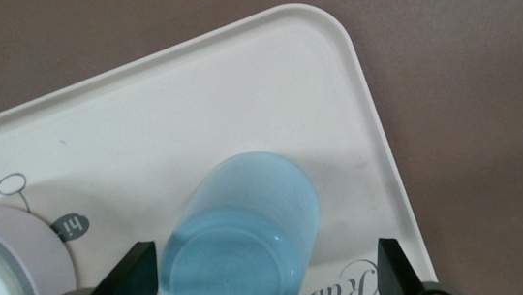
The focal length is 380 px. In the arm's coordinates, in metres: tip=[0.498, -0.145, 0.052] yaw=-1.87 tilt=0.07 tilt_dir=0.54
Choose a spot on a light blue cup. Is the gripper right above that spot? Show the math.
Light blue cup: pixel (236, 255)
Where the gripper would land: (269, 247)
Error right in the image: about -0.007 m
Error up in the image: about 0.010 m (as if seen from straight overhead; perspective puts the point's pixel below the landing spot)
Image right, in the arm's axes = (cos(yaw), sin(yaw)) = (cos(-1.87), sin(-1.87)) = (-0.295, -0.956)
Image up, in the arm's axes = (-sin(yaw), cos(yaw)) = (0.956, -0.295)
Move = error right * image right + error up * image up = -0.007 * (-0.295, -0.956) + 0.010 * (0.956, -0.295) = (0.012, 0.004) m
Target = tip + move = (0.498, -0.145) + (0.012, 0.004) = (0.510, -0.141) m
Length of the move = sqrt(0.012^2 + 0.004^2) = 0.013 m
Lined up (within 0.02 m)? 0.013 < 0.02, so yes
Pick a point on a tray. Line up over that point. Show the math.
Tray: pixel (113, 151)
Where the gripper would land: (269, 247)
Error right in the image: about -0.100 m
Error up in the image: about 0.033 m
Image right, in the arm's axes = (cos(yaw), sin(yaw)) = (cos(-1.87), sin(-1.87)) = (-0.295, -0.956)
Image up, in the arm's axes = (-sin(yaw), cos(yaw)) = (0.956, -0.295)
Move = error right * image right + error up * image up = -0.100 * (-0.295, -0.956) + 0.033 * (0.956, -0.295) = (0.061, 0.086) m
Target = tip + move = (0.498, -0.145) + (0.061, 0.086) = (0.559, -0.059) m
Length of the move = sqrt(0.061^2 + 0.086^2) = 0.105 m
Lined up already (within 0.02 m)? 0.105 >= 0.02, so no
